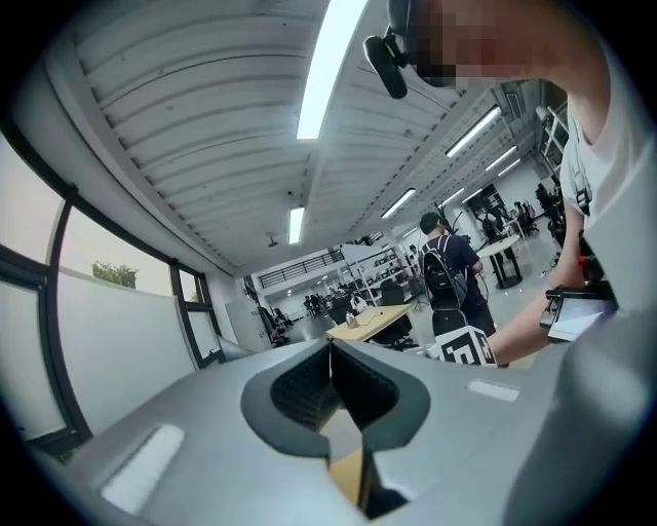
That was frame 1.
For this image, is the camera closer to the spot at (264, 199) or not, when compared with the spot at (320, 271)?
Yes.

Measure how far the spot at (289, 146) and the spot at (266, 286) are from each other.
3.87 m.

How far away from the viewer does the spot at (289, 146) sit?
1.38 m.

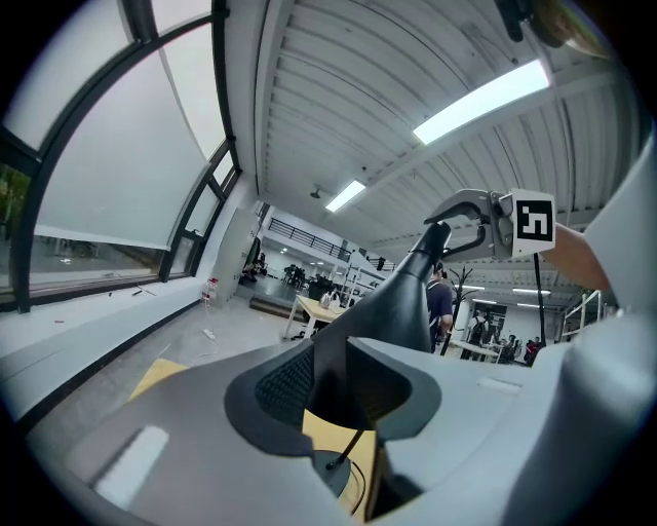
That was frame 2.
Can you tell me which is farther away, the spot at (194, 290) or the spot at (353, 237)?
The spot at (353, 237).

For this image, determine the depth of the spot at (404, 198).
2.36 m.

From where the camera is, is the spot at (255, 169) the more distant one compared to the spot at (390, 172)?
Yes.

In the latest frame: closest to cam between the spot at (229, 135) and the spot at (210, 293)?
The spot at (229, 135).

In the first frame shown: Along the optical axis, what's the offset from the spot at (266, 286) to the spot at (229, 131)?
-3.48 m.

